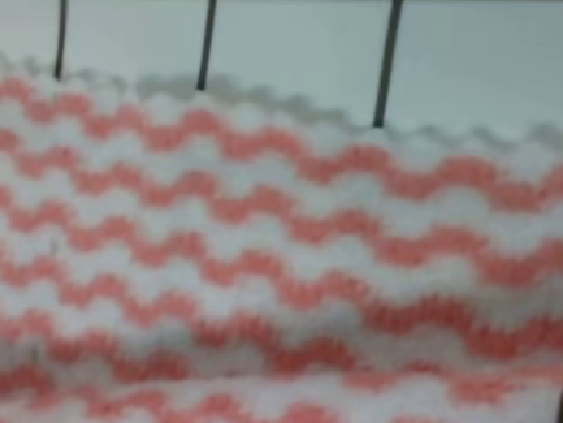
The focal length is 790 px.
Looking through the camera, the spot at [237, 81] is about 183 mm away.
distance from the spot at [237, 81] to the spot at [484, 102] is roughly 58 mm
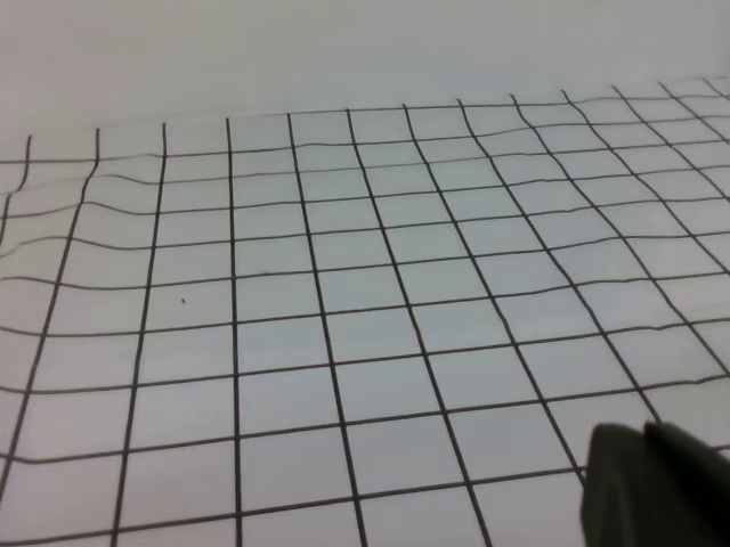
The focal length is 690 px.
Looking through the camera, the spot at [97, 369] is about 339 mm away.
distance from the spot at [419, 482] to the spot at [160, 408] is roughly 123 mm
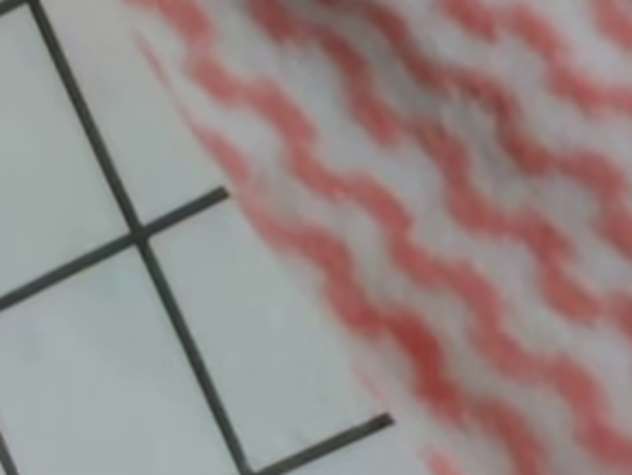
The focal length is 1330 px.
Looking through the camera, the spot at [64, 125] is about 242 mm away.
distance from the spot at [545, 331] to the spot at [171, 38] is roughly 81 mm
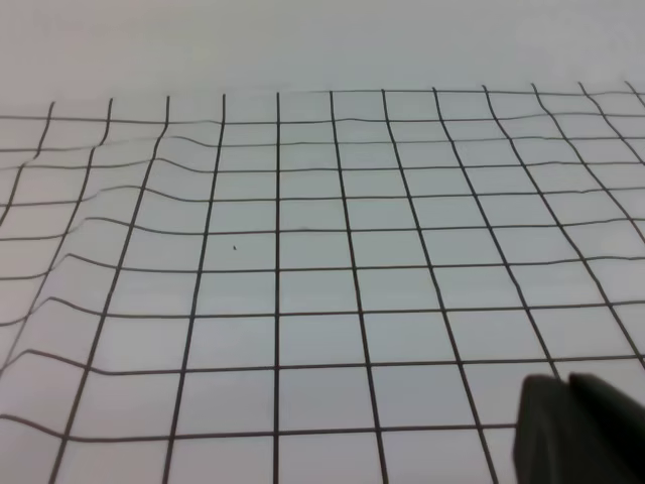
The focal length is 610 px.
Looking through the camera, the spot at [620, 290] is about 375 mm away.
distance from the spot at [105, 312] to the spot at [206, 142] is roughly 194 mm
